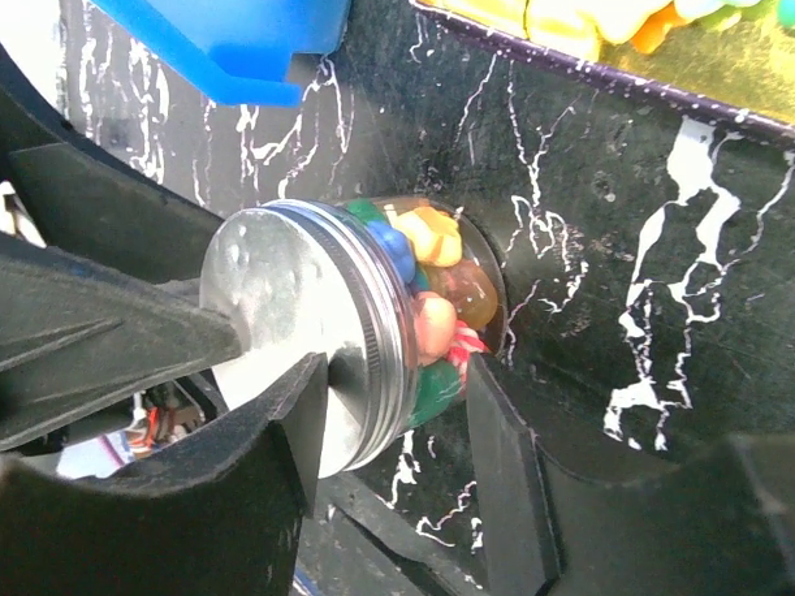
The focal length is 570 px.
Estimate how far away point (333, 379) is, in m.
0.149
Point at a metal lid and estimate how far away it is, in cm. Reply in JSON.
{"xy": [299, 280], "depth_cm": 14.9}
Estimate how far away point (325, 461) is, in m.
0.160
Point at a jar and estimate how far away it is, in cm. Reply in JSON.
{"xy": [361, 280], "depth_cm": 14.3}
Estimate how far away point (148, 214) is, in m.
0.211
